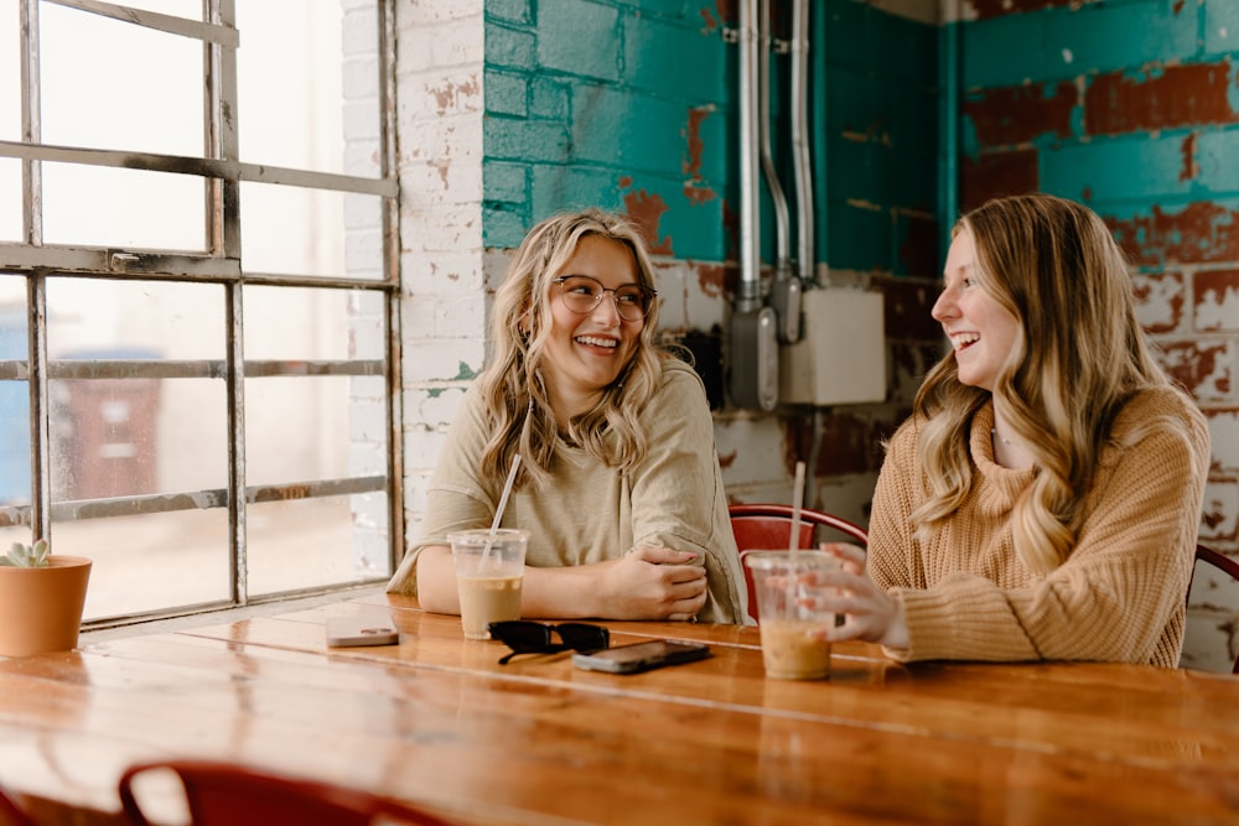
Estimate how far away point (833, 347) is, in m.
3.17
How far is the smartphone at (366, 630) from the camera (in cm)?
177.7
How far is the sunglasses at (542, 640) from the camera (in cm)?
168.5
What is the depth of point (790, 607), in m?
1.53
